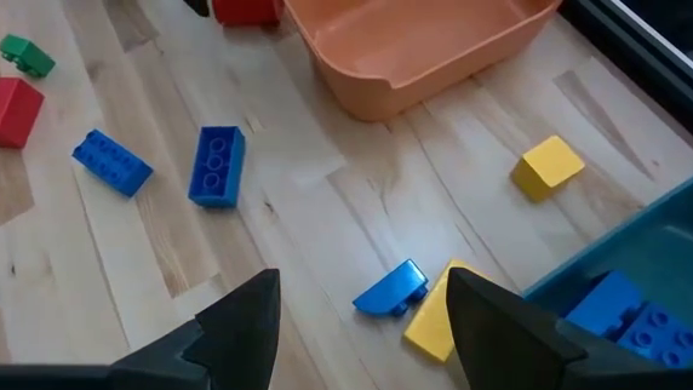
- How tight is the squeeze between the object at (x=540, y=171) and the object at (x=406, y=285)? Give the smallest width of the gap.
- 4.0 inches.
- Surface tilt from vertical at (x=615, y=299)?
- 89°.
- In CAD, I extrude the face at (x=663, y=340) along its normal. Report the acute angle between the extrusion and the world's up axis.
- 6°.
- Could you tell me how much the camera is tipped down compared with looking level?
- 67°.
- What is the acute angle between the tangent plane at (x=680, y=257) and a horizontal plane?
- 3°.
